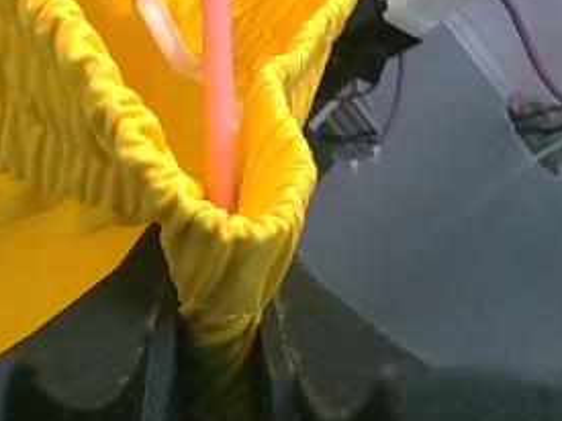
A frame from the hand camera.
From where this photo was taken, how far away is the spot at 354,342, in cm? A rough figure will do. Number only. 8
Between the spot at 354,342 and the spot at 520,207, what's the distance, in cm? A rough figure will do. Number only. 92
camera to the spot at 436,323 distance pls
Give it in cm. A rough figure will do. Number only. 82
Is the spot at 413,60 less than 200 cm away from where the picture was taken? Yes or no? yes
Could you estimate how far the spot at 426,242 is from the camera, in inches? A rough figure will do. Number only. 33
